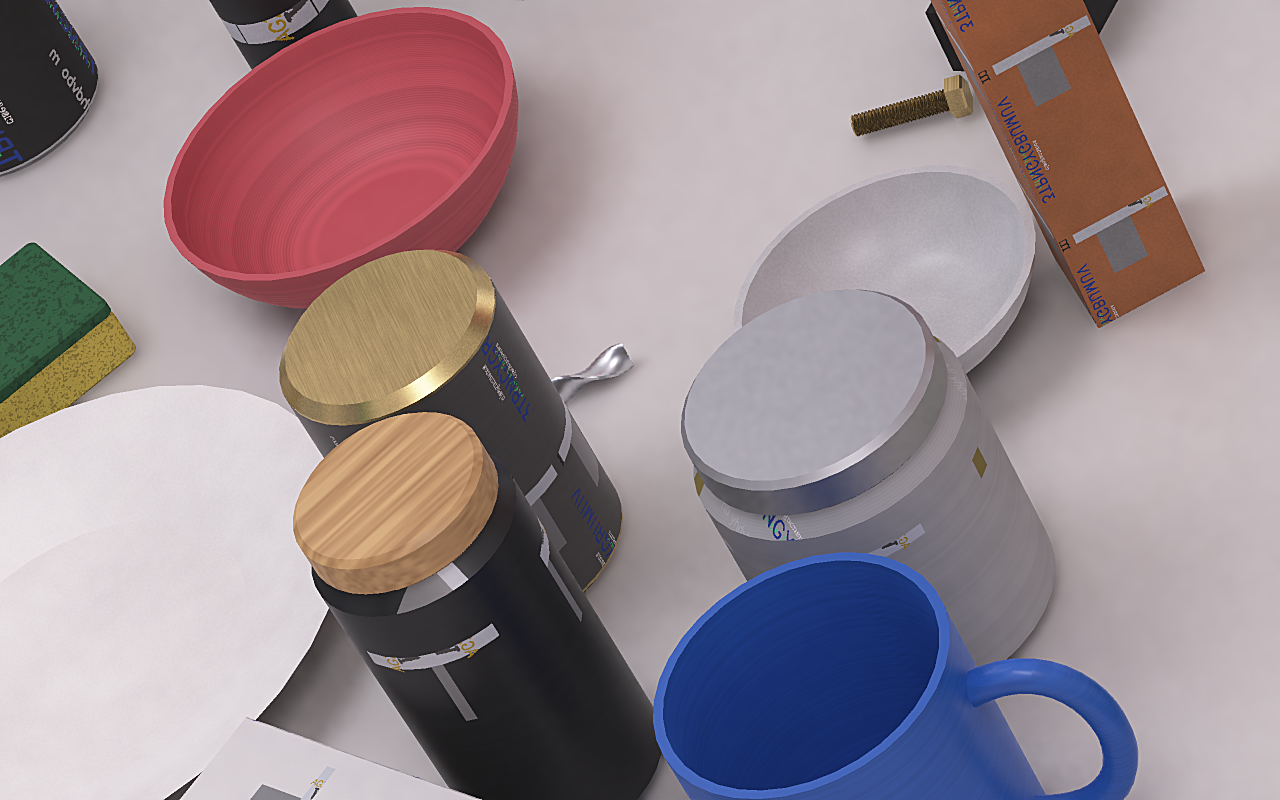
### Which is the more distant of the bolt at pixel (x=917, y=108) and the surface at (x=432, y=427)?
the bolt at pixel (x=917, y=108)

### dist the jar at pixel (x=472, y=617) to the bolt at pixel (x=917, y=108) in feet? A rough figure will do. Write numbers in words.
one foot

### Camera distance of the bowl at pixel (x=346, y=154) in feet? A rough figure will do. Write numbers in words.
six feet

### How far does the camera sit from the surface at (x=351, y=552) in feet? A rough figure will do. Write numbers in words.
four feet

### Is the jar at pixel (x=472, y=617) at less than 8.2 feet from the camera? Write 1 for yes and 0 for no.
1

